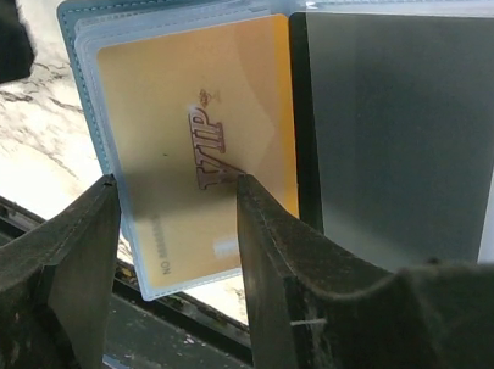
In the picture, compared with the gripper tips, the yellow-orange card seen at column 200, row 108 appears higher.
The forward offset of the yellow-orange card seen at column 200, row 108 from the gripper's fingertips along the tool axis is 1.1 centimetres.
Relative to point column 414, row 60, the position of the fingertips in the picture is lower.
